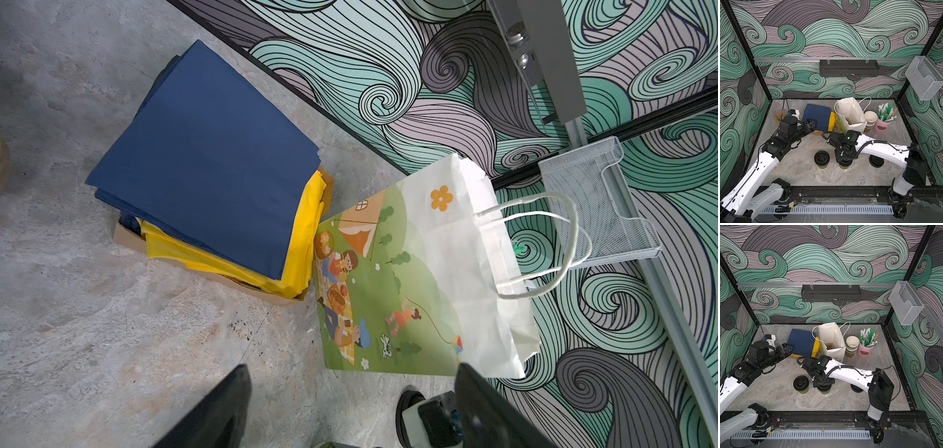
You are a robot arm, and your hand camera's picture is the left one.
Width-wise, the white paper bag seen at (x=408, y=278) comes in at 28 centimetres.
